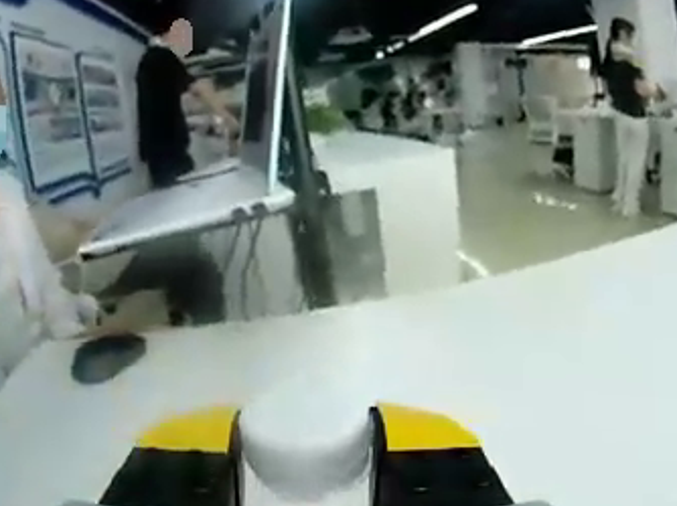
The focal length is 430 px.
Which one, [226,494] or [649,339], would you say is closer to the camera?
[226,494]

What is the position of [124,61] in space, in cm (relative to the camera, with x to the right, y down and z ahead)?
(-239.2, -214.4, 405.5)

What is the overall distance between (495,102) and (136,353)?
5250 millimetres

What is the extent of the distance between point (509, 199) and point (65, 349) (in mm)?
3911

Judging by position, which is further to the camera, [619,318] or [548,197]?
[548,197]

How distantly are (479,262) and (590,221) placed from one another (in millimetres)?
1171

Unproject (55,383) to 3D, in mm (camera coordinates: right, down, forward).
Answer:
(-323, 162, 405)

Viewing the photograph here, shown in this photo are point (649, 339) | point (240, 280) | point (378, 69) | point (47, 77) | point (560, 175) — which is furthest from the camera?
point (378, 69)

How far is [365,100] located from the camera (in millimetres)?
4763

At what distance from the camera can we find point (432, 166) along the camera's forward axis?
76.40 inches

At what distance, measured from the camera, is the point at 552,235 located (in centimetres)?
281.8

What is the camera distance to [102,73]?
348.8 centimetres

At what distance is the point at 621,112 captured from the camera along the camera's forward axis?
271.0 cm

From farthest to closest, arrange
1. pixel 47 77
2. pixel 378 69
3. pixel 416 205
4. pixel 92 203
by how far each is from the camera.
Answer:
pixel 378 69
pixel 92 203
pixel 47 77
pixel 416 205

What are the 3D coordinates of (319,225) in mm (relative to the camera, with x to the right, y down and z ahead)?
(-30, -43, 680)

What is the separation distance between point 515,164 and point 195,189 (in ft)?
15.105

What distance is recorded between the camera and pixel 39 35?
2330 millimetres

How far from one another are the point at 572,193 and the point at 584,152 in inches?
16.14

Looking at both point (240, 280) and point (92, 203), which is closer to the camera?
point (240, 280)

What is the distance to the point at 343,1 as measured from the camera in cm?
436.3

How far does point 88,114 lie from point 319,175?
351.7cm

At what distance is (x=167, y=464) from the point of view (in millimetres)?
73

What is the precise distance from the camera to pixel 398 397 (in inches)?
14.23
